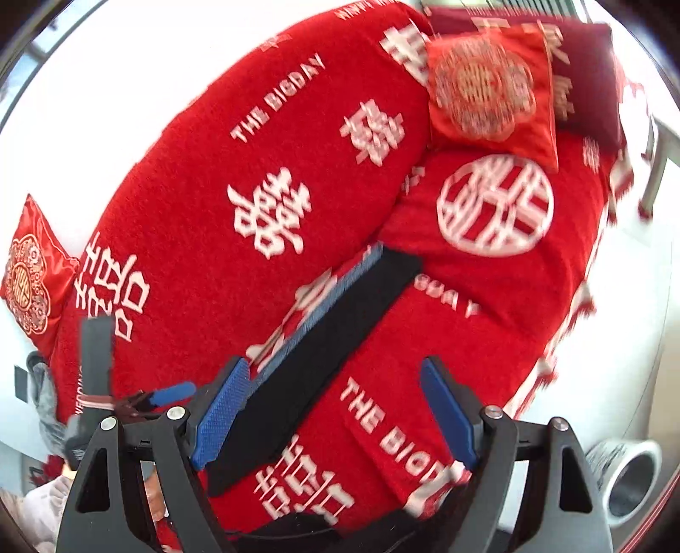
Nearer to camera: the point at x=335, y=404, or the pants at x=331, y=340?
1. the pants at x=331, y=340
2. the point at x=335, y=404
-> 2.
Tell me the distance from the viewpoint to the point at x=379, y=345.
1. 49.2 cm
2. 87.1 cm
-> 1.
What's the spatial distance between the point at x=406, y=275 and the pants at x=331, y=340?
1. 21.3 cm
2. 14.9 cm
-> 1.
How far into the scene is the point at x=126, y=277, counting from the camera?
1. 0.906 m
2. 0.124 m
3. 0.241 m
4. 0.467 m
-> 4.
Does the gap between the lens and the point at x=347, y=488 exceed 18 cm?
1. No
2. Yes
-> 2.
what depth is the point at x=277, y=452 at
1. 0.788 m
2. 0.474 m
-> 2.
